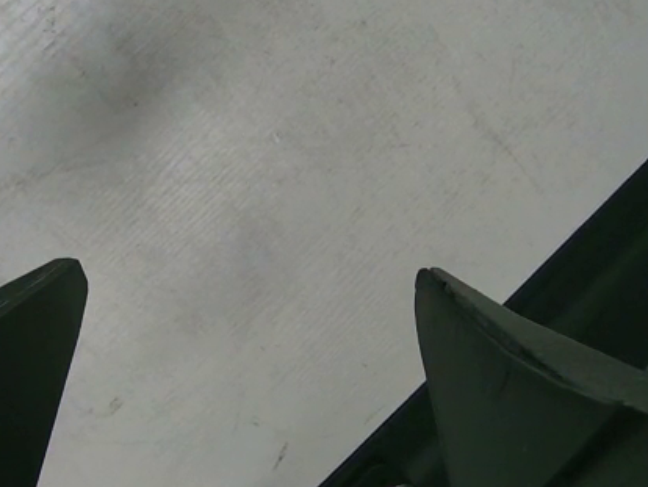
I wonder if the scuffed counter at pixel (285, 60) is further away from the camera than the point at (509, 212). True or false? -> False
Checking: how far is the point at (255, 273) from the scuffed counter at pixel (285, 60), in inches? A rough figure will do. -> About 4 in
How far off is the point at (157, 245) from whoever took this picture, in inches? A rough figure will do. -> About 12 in
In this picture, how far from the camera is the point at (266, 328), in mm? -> About 338 mm
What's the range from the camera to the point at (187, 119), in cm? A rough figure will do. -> About 29 cm
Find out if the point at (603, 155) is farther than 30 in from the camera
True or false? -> False
